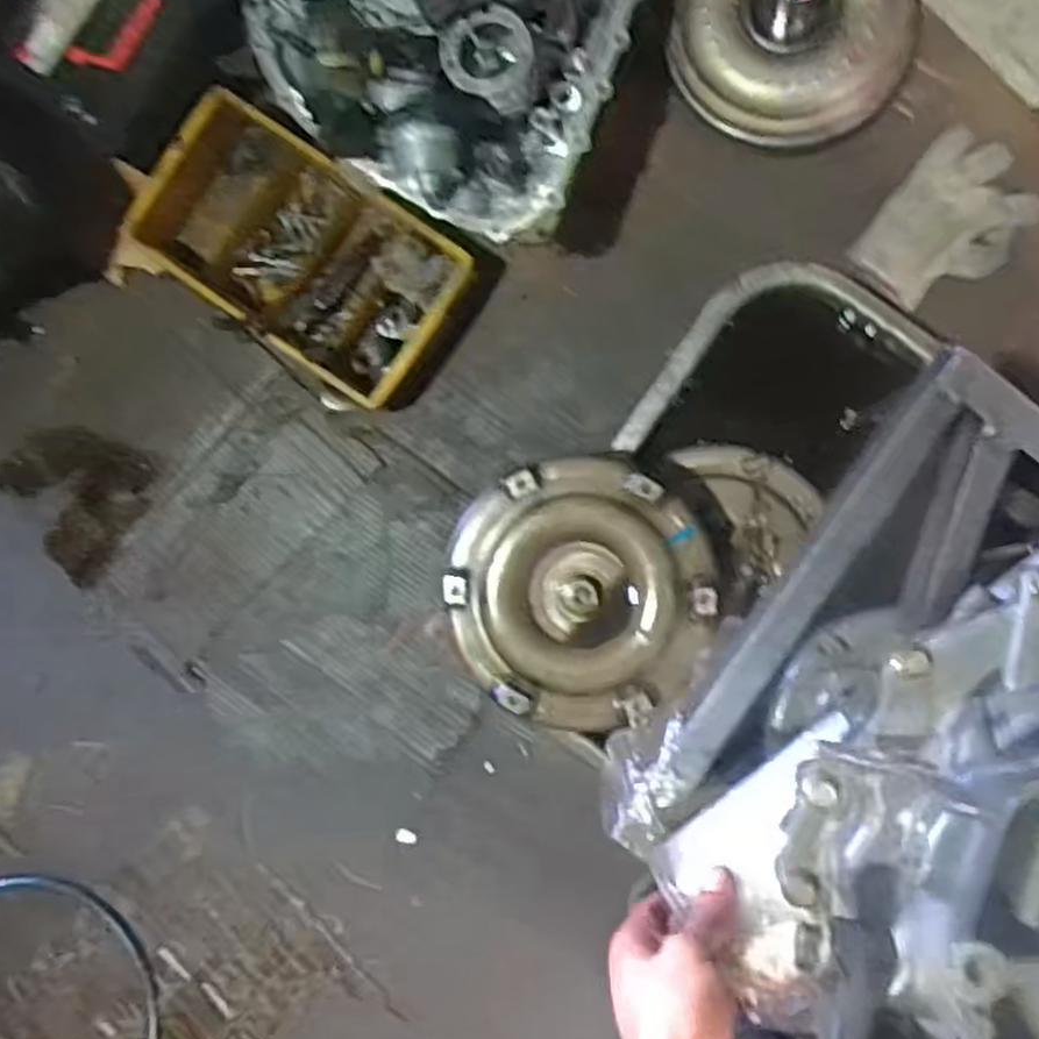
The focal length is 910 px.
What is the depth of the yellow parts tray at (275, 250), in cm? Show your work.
Opposite edges: (155, 163), (438, 350)
Actual size ≈ 39.1 cm
Size in the image = √((438 − 155)² + (350 − 163)²) = 339 px
Distance from the camera = focal length × actual size / size in the image = 910 × 39.1 / 339 = 105.0 cm
